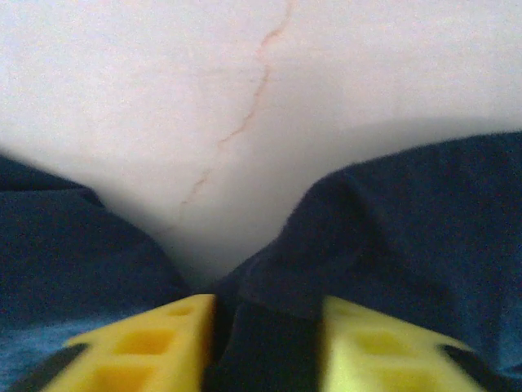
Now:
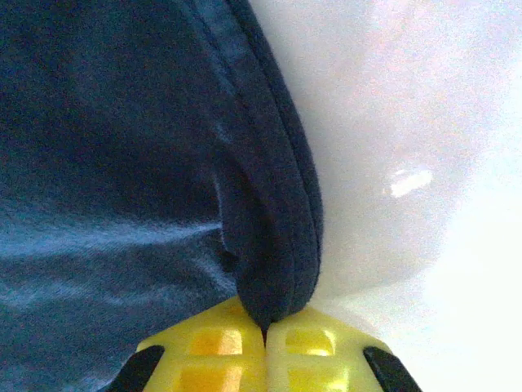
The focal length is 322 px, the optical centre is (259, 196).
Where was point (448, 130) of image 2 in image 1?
out of view
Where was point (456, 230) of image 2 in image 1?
out of view
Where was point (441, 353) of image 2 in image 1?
out of view
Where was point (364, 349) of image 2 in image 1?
on the gripper
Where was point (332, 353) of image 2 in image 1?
on the gripper
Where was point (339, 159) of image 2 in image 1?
out of view
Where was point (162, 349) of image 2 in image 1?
on the gripper
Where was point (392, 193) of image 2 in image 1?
out of view
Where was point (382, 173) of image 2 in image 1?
out of view
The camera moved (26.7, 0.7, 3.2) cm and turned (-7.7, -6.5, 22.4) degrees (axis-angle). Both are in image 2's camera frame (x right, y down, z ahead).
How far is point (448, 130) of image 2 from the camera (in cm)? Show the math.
Match in image 1: out of view, so can't triangulate
Estimated depth ≈ 6.9 cm
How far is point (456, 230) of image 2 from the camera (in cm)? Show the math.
Match in image 1: out of view, so can't triangulate
Estimated depth ≈ 8.0 cm
